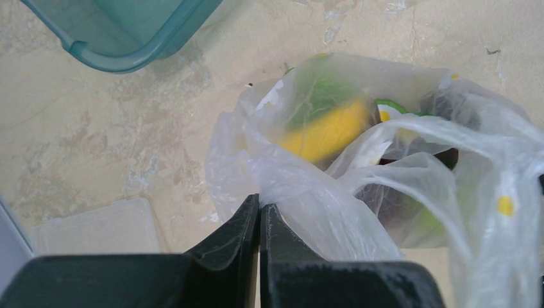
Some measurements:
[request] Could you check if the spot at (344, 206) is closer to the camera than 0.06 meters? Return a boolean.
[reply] False
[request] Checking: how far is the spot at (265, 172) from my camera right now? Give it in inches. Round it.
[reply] 6 inches.
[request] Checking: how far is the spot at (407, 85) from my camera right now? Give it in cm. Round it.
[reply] 31 centimeters.
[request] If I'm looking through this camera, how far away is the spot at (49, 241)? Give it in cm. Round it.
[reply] 42 centimeters.
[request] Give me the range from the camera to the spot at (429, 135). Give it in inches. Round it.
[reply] 7 inches.
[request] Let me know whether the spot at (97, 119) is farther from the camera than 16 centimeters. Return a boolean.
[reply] True
